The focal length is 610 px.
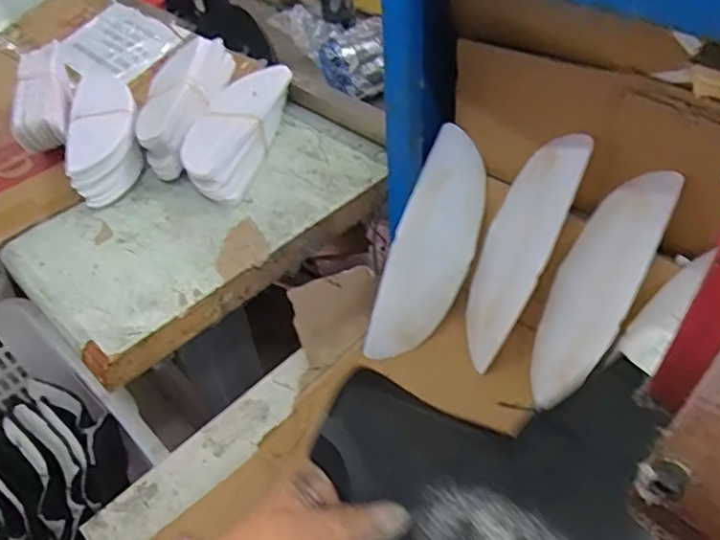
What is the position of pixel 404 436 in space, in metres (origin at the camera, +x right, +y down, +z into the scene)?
(0.025, 0.093, 0.340)

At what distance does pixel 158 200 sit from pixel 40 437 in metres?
0.31

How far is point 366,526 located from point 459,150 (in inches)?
13.51

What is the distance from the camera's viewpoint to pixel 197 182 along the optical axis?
665 millimetres

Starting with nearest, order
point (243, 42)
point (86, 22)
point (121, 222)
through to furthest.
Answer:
point (121, 222)
point (243, 42)
point (86, 22)

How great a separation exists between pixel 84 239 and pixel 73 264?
0.122ft

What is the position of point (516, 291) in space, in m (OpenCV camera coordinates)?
(0.134, 0.018, 0.525)

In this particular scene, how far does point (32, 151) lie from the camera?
75.5 centimetres

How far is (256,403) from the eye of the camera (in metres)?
0.56

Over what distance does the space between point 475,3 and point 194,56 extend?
1.468 ft

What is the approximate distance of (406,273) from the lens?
56.2cm

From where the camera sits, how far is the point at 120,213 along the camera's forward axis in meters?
0.68

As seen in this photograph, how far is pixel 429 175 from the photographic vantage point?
0.55 m

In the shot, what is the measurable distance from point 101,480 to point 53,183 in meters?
0.35

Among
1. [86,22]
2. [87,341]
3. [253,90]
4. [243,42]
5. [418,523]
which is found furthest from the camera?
[86,22]

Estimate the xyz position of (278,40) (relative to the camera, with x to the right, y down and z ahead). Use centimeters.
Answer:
(-11.7, -32.8, 86.8)

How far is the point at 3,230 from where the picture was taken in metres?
0.67

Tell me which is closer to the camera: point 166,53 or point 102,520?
point 102,520

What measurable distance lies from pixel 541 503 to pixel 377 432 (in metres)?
0.09

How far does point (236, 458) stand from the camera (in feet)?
1.71

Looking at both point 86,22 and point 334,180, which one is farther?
point 86,22

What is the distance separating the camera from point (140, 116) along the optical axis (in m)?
0.71

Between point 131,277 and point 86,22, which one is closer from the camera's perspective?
point 131,277
